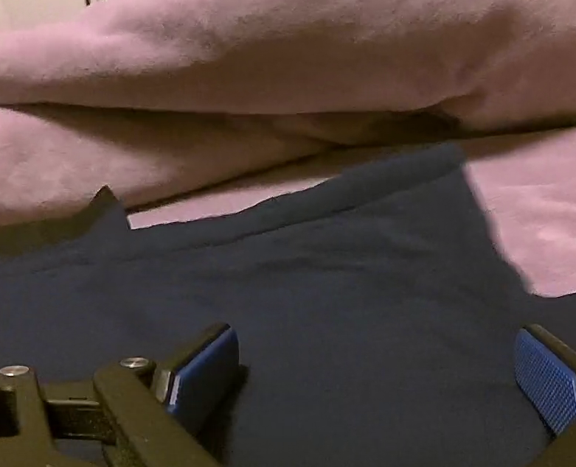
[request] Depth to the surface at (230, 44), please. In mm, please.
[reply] Approximately 354 millimetres.
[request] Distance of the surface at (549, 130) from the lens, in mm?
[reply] Approximately 357 millimetres.
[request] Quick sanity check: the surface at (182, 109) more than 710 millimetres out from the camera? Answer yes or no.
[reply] No.
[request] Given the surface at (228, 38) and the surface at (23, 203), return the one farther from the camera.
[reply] The surface at (23, 203).
